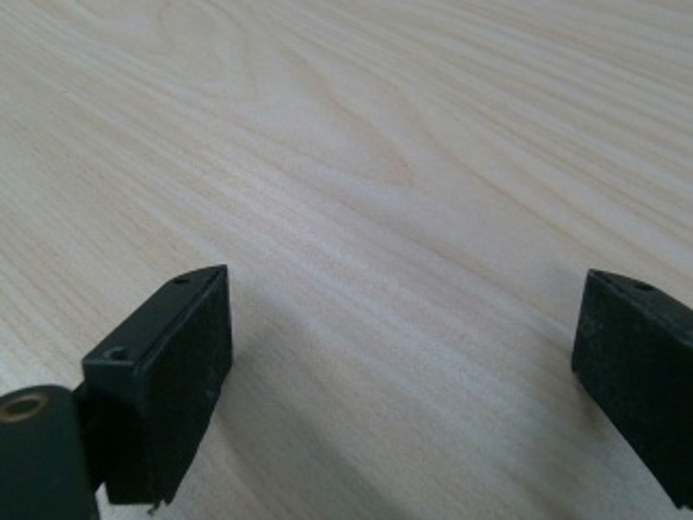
| the spot at pixel (133, 44) depth estimate (centimeters) | 16.0 |
| the spot at pixel (195, 172) depth from viewpoint (centimeters) | 13.3 |
| distance the spot at pixel (113, 24) to the spot at pixel (451, 187) (centimeters) | 13.2 |
| how much farther the spot at pixel (219, 445) is than the spot at pixel (663, 434) (centimeters) | 3.1 |
| closer to camera (the spot at pixel (486, 170) vs the spot at pixel (113, 24)) | spot at pixel (486, 170) |
| the spot at pixel (451, 187) distance from viewpoint (centimeters) | 12.8 |
| Distance (the spot at pixel (486, 170), the spot at pixel (195, 172)) (centimeters) | 8.1 |
